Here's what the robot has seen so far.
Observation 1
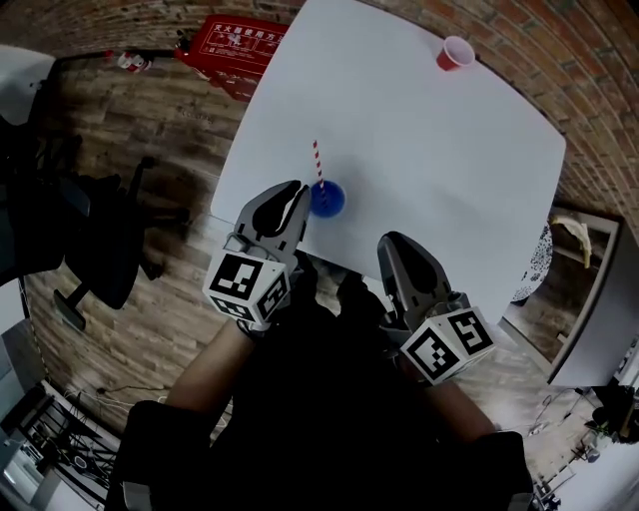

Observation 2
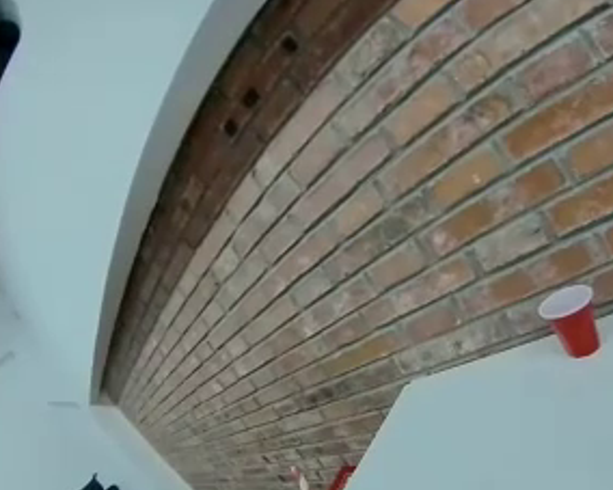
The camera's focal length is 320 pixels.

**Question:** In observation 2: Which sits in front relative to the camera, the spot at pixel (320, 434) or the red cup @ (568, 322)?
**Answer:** The red cup @ (568, 322), I think.

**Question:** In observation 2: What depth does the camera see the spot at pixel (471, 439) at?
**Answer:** It's 353 millimetres away.

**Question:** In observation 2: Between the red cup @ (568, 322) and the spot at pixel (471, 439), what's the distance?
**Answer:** About 203 millimetres, straight-line.

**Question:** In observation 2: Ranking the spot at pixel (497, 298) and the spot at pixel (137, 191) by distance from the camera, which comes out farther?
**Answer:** the spot at pixel (137, 191)

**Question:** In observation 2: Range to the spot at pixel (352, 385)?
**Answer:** It's roughly 735 millimetres from the lens.

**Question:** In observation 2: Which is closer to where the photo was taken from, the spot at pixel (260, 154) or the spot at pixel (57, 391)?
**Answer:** The spot at pixel (260, 154) is the nearer one.

